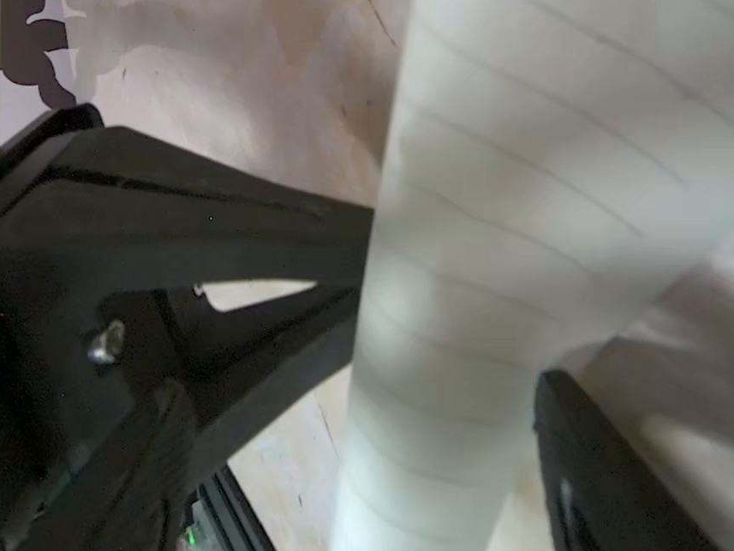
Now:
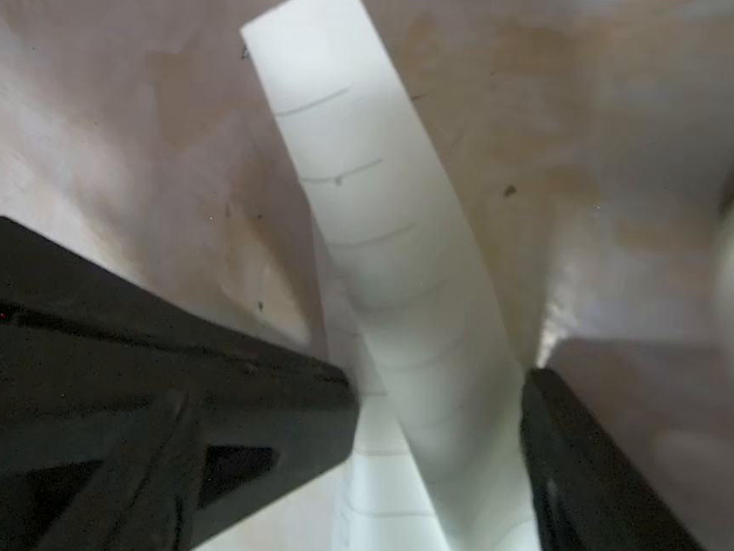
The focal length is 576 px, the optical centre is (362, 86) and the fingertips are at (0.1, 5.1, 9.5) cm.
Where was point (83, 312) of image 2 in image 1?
[174, 180]
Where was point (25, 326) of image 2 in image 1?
[127, 188]
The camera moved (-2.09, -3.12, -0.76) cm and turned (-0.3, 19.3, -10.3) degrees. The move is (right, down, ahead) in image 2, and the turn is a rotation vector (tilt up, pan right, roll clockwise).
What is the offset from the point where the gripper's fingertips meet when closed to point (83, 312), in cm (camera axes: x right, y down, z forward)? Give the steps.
Match in image 1: (174, 180)
Lens distortion: small
With the camera's turn undone = (174, 180) rotated by (0.3, -19.3, 10.3) degrees = (-95, 133)
Parallax in y = 133 − 312 = -179 px
Pixels from centre = 133 − 86 = 47 px
Depth = (focal length × move down − pixels from centre × move ahead) ÷ parallax = (576 × (-3.12) − 47 × (-0.76)) ÷ (-179) = (-1797.12 − (-35.72)) ÷ (-179) = -1761.4 ÷ (-179) = 9.8 cm
Right of the camera ≈ -4.8 cm
Down from the camera ≈ 3.6 cm
Offset = (right, down, depth) − fingertips = (-4.8, 3.6, 9.8) − (0.1, 5.1, 9.5) = (-4.9, -1.5, 0.3) cm
Between the fingers? maybe
